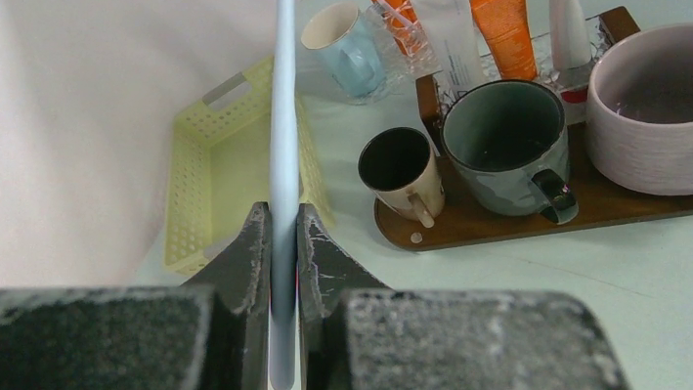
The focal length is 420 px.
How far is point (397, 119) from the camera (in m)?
0.541
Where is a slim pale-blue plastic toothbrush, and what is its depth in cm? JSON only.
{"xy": [282, 71], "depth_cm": 13.8}
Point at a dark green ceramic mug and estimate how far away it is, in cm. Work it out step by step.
Position in the image: (502, 134)
Edge pixels: (497, 80), (517, 215)
Apparent size = √((517 − 497)² + (215 − 80)²) = 136 px
Real size ≈ 11.6 cm
Depth = focal length × real size / apparent size = 420 × 11.6 / 136 = 35.8 cm
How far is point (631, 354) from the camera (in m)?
0.300
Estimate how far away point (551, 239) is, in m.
0.368
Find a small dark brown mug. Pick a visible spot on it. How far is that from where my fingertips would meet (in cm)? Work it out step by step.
Where the fingertips would meet: pixel (289, 213), depth ≈ 14.9 cm
Small dark brown mug: pixel (397, 164), depth ≈ 40.5 cm
Forward = object depth − fingertip depth = 40.5 − 14.9 = 25.6 cm
Right of the fingertips ≈ 10.1 cm
Down from the fingertips ≈ -1.4 cm
Straight-line distance = √(forward² + right² + down²) = √(25.6² + 10.1² + (-1.4)²) = 27.6 cm
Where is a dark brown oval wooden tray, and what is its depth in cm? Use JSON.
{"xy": [463, 223], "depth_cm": 39.2}
